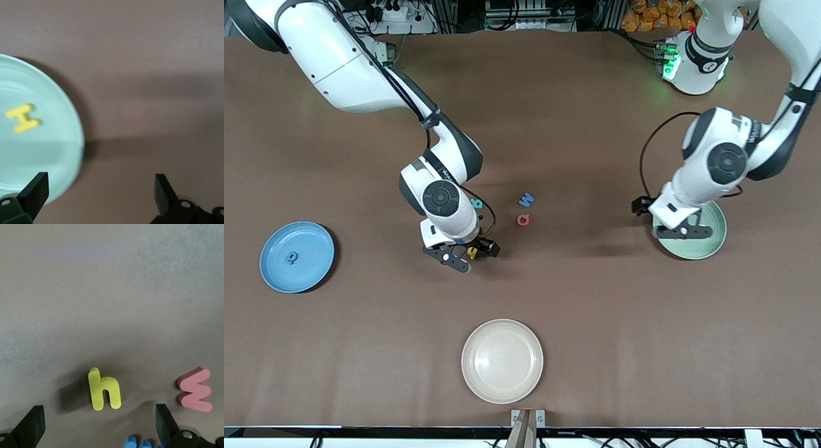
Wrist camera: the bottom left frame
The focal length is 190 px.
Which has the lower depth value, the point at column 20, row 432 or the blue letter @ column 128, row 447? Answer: the point at column 20, row 432
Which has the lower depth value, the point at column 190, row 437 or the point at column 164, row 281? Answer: the point at column 190, row 437
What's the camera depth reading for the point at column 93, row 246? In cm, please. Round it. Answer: 14 centimeters
